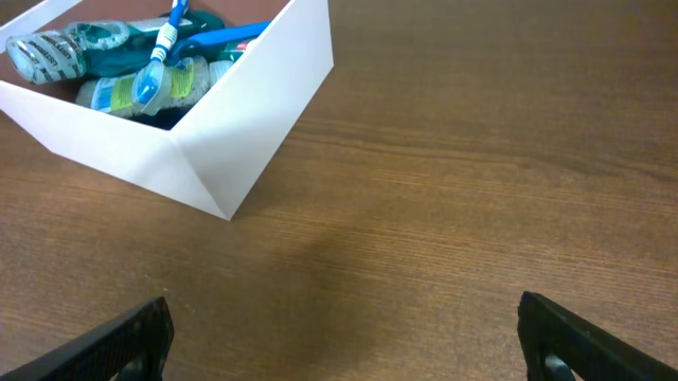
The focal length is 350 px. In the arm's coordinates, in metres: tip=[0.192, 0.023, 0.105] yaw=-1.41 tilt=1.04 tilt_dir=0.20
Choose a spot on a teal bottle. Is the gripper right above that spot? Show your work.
Teal bottle: pixel (100, 48)
Spot straight below the gripper: (348, 371)
Gap right in the picture ~ -0.184 m
Gap up in the picture ~ 0.206 m
Picture right, in the arm's axes = (cos(yaw), sin(yaw)) = (cos(-1.41), sin(-1.41)) = (0.160, -0.987)
Picture up, in the arm's axes = (-sin(yaw), cos(yaw)) = (0.987, 0.160)
Move = gap right * picture right + gap up * picture up = -0.184 * (0.160, -0.987) + 0.206 * (0.987, 0.160) = (0.174, 0.215) m
New position = tip + move = (0.192, 0.023) + (0.174, 0.215) = (0.366, 0.238) m
Length of the move = sqrt(0.174**2 + 0.215**2) = 0.277 m
Lined up (within 0.02 m)? 0.277 >= 0.02, so no
